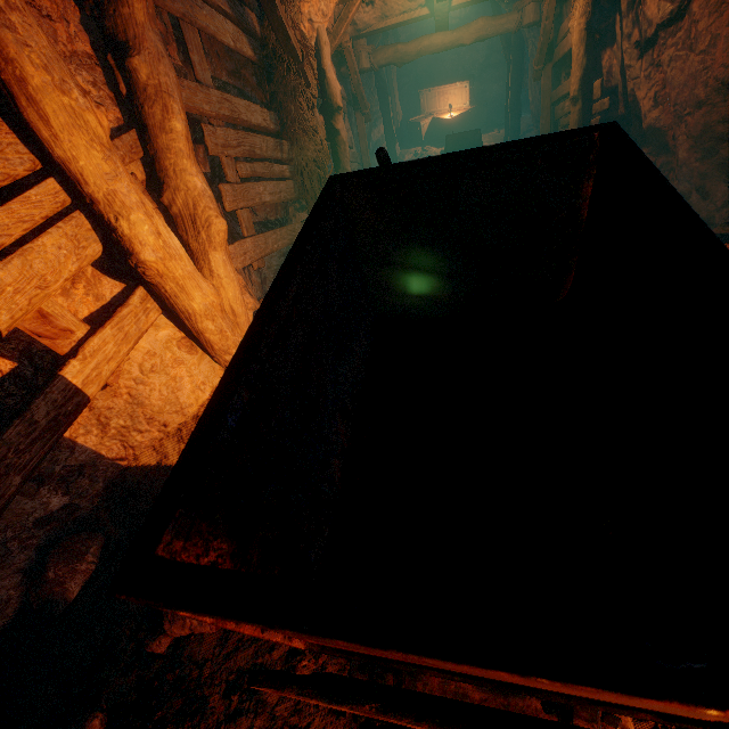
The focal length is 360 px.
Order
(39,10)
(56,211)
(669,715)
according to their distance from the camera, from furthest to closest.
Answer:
1. (39,10)
2. (56,211)
3. (669,715)

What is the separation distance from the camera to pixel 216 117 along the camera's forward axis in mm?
3502

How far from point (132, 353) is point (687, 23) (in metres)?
6.73

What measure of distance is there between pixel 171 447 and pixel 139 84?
2480 mm

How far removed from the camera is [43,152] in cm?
190

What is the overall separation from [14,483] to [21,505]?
63cm

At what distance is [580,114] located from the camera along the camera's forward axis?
5938 mm

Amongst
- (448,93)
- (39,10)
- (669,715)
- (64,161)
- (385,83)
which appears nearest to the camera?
(669,715)

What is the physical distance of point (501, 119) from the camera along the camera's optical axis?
52.0 ft

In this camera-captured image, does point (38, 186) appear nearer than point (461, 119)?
Yes

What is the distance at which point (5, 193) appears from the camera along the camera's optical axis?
2014mm

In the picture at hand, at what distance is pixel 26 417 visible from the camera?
1.80m

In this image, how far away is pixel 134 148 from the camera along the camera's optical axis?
8.42ft

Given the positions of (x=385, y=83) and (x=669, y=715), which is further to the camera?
(x=385, y=83)

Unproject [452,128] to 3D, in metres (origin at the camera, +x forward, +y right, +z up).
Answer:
(14.52, 3.52, 9.41)

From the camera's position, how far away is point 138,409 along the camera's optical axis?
256 centimetres

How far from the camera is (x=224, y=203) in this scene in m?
3.53

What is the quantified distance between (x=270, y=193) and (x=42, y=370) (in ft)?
10.4

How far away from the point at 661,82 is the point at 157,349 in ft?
22.9

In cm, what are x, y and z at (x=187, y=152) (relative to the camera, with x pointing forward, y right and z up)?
(263, -128, 154)

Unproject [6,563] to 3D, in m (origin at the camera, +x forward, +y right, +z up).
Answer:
(2.12, -2.09, -1.16)

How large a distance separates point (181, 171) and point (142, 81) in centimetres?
55
